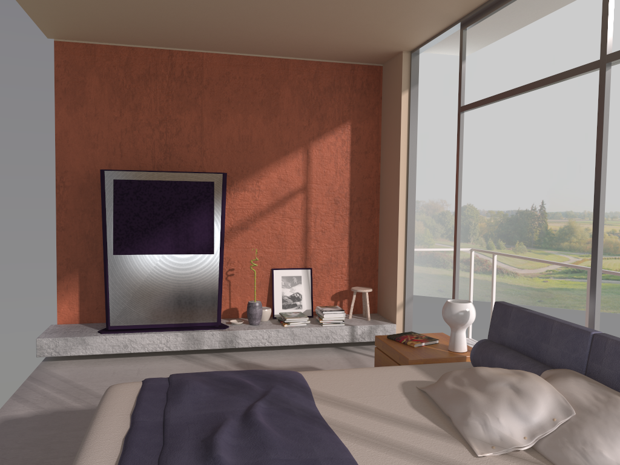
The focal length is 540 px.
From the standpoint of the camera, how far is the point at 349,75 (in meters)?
6.09

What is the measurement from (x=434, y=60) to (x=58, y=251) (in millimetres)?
19804

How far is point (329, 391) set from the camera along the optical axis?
2.83 meters

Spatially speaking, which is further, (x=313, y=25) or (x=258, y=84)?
(x=258, y=84)

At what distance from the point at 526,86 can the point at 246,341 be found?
3439mm

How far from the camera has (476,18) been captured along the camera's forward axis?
14.6 ft

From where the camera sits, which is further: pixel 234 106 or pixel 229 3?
pixel 234 106

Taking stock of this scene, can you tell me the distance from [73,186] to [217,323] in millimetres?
2024

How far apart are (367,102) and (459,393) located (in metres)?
4.28

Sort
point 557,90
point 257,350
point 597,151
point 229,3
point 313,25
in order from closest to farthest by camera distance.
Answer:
1. point 597,151
2. point 229,3
3. point 313,25
4. point 257,350
5. point 557,90

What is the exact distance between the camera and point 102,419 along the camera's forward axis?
7.98ft

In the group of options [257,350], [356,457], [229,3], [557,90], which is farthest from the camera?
[557,90]

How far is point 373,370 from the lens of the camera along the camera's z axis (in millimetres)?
3206

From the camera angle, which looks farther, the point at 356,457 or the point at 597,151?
the point at 597,151

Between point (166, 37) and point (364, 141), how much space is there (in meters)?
2.38

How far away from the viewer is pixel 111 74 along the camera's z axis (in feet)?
18.1

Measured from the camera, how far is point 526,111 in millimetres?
20736

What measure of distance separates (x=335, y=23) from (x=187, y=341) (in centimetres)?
330

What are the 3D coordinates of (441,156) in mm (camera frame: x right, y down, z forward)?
(5453, -3147, 22235)

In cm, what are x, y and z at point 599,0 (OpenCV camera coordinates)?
(1052, -841, 1949)

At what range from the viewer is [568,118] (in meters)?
20.1

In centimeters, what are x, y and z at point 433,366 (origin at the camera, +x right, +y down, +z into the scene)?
(76, 82, 329)

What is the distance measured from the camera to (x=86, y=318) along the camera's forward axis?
5.59m
